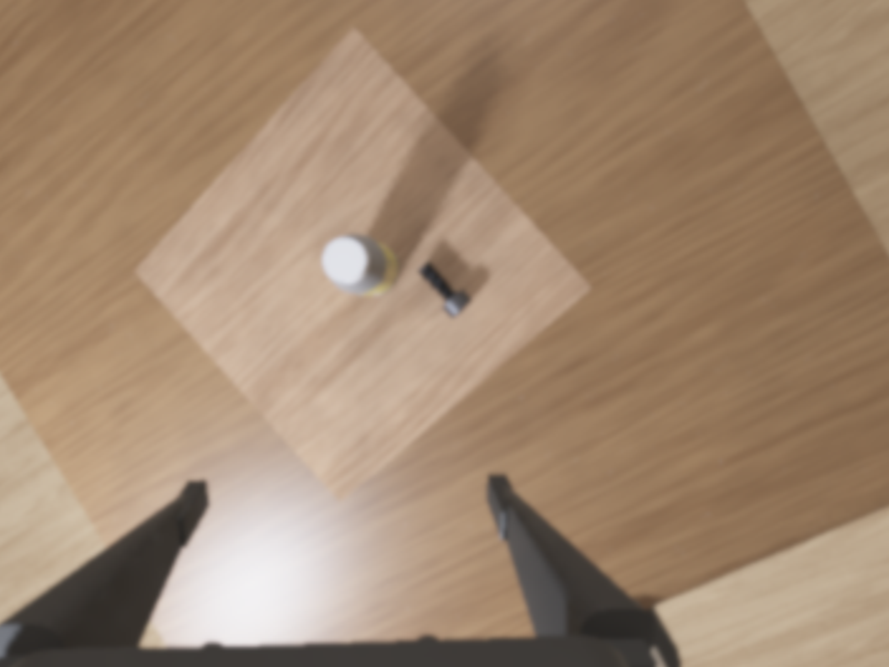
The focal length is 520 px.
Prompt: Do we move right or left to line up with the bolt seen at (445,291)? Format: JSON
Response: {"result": "right"}

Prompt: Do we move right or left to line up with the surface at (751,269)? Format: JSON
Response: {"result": "right"}

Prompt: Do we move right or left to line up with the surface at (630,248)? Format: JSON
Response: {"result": "right"}

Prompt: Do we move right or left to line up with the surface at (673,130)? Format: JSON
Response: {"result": "right"}

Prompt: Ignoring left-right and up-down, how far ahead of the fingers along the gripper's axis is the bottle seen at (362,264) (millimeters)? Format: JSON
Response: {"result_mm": 228}

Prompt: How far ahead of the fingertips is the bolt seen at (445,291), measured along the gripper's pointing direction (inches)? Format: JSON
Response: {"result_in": 12.1}

